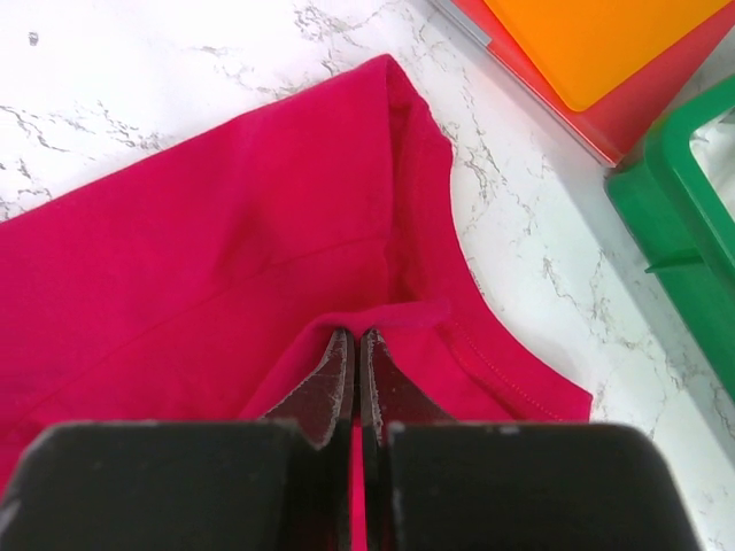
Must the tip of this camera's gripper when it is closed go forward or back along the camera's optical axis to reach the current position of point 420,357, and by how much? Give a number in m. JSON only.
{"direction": "forward", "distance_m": 0.061}

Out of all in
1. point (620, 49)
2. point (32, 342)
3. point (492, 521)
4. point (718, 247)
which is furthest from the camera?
point (620, 49)

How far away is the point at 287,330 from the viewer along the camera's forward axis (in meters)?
0.205

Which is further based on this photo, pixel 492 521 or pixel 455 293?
pixel 455 293

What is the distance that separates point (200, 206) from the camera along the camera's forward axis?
209mm

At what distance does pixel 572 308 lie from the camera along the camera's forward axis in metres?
0.229

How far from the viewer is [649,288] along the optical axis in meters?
0.234

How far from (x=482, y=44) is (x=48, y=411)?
0.856 ft

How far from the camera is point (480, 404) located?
214 millimetres

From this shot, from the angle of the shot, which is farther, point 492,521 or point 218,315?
point 218,315

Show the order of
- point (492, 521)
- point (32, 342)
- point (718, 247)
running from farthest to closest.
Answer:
1. point (32, 342)
2. point (718, 247)
3. point (492, 521)

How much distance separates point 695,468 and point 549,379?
9.8 cm

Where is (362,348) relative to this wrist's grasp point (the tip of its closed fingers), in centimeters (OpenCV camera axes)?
(0.1, -0.1, -2.4)

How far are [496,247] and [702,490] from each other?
0.164 meters

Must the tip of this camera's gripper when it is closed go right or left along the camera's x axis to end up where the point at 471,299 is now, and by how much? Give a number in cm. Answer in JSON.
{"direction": "right", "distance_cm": 5.2}

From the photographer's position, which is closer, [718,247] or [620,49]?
[718,247]

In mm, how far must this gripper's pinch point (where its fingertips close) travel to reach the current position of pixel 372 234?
67

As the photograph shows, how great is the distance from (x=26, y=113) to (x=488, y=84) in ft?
0.749

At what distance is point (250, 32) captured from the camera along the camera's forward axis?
22.4 centimetres

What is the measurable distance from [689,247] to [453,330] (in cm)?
10.9

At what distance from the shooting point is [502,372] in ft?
0.694

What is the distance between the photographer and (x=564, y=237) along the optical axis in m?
0.232

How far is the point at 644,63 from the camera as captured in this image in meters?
0.221

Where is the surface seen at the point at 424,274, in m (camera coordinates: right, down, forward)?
(0.027, -0.001, 0.208)

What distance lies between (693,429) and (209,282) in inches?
10.02

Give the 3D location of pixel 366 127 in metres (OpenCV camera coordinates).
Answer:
(0.001, -0.066, 0.199)

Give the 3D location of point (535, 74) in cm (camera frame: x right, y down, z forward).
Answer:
(8.3, -9.8, 21.6)
